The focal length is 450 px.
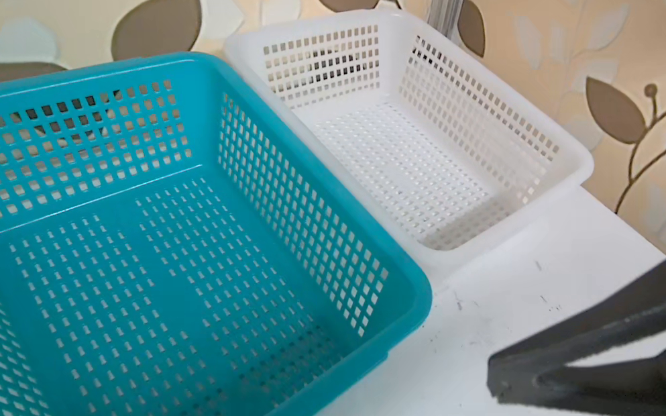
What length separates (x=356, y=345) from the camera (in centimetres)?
38.9

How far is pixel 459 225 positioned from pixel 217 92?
278 mm

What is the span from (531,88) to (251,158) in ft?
1.497

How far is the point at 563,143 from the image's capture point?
0.456 m

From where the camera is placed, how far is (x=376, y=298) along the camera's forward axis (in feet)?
1.180

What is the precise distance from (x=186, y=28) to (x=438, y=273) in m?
0.405

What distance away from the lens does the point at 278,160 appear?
1.420ft

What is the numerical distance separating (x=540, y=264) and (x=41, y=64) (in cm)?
53.7

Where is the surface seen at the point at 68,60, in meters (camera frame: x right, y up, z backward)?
(-0.247, 0.132, -0.531)

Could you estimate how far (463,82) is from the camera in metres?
0.557

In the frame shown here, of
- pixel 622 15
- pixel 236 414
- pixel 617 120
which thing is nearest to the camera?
pixel 236 414

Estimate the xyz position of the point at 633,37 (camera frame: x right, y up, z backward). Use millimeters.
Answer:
(384, 206, -518)

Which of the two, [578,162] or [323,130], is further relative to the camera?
[323,130]

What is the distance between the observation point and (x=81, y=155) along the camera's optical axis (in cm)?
47.2

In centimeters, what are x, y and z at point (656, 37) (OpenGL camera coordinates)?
(39.8, 20.0, -49.4)

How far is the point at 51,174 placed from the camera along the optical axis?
467 millimetres

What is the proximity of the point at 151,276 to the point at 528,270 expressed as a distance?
36.9 cm

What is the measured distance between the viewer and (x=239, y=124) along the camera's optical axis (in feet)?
1.547

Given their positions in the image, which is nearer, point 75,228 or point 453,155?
point 75,228

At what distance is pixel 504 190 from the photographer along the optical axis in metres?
0.532

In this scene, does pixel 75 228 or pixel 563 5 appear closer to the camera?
pixel 75 228

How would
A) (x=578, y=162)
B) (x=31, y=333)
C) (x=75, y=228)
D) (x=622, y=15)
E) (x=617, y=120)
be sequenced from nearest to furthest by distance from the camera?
(x=31, y=333), (x=578, y=162), (x=75, y=228), (x=622, y=15), (x=617, y=120)

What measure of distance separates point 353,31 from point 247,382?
1.365ft
